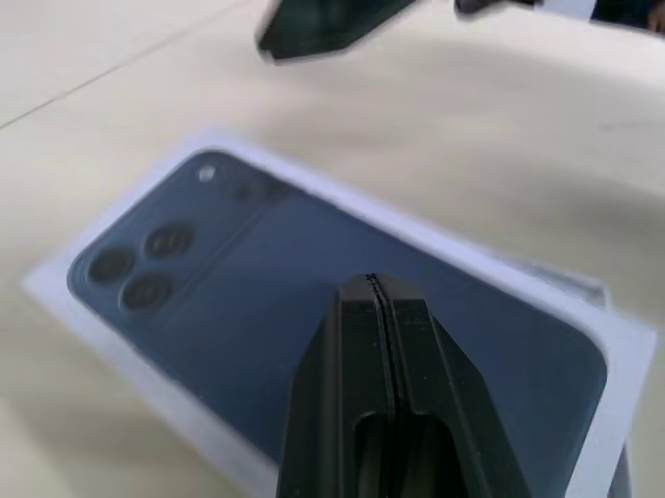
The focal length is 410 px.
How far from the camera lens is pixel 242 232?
133mm

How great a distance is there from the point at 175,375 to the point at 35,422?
6.1 centimetres

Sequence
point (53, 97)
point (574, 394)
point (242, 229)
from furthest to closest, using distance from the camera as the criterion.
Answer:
1. point (53, 97)
2. point (242, 229)
3. point (574, 394)

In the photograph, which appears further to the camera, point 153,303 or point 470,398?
point 153,303

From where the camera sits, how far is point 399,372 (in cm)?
6.2

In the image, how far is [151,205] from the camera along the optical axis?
145 mm

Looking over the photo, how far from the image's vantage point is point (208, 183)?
14.8cm

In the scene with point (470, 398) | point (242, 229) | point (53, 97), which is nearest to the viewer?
point (470, 398)

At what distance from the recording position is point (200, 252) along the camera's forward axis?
0.425 feet

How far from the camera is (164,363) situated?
0.350 feet

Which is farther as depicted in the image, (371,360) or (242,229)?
(242,229)

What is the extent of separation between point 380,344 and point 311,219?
75 millimetres

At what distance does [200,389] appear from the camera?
101 millimetres

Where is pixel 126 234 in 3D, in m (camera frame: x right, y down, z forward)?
(-0.070, -0.006, 0.140)

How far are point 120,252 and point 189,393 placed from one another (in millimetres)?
60

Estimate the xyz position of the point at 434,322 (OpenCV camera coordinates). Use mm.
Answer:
(18, 13, 73)

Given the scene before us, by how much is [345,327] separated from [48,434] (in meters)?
0.114

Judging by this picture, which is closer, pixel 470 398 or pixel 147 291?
pixel 470 398

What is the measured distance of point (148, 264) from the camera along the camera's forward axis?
12.8cm

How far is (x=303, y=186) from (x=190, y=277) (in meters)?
0.056

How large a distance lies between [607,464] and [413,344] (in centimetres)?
6.0

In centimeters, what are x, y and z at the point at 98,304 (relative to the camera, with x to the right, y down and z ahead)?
(-7.6, 1.7, 13.3)

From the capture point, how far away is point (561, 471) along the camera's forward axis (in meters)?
0.086
